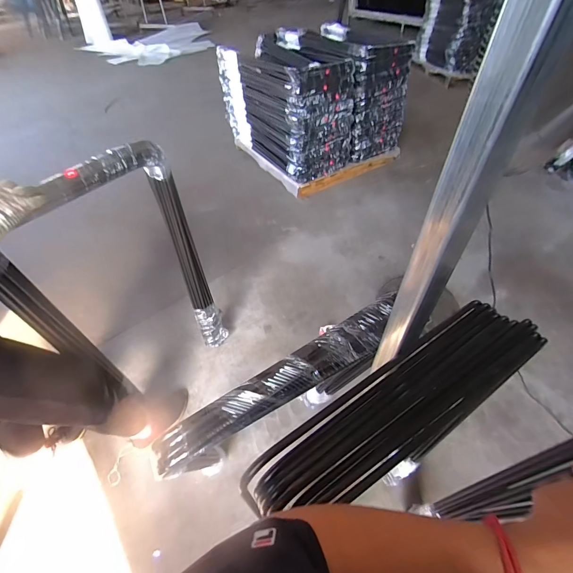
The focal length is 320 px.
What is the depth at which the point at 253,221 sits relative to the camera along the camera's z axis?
2.228 m

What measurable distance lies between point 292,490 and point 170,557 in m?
1.016

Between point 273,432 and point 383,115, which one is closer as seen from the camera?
point 273,432

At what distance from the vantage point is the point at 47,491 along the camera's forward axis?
1.183m

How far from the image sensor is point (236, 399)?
0.417 metres

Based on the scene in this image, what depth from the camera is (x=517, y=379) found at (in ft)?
4.449

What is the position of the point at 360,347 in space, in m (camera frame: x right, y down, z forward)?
(0.111, 0.091, 0.480)

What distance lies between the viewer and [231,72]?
2.324 meters

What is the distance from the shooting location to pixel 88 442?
4.123ft

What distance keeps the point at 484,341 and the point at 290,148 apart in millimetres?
1980

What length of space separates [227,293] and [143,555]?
3.520ft

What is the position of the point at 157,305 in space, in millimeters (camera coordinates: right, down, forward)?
(-635, 92, 1579)

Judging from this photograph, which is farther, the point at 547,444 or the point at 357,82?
the point at 357,82

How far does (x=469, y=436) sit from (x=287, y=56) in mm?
2574

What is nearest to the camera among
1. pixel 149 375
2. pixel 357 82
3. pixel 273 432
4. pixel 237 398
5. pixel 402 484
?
pixel 237 398

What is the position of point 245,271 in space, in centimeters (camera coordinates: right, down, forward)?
(-23.8, -8.9, 185.1)

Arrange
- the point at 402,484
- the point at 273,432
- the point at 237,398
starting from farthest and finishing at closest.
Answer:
the point at 273,432 > the point at 402,484 > the point at 237,398

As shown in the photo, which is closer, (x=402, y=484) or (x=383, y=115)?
(x=402, y=484)

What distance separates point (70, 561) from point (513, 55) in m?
1.690

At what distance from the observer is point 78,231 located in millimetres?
1641

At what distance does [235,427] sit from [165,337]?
4.181 feet

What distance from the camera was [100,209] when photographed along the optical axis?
166.3cm

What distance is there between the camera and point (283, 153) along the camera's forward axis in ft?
7.431
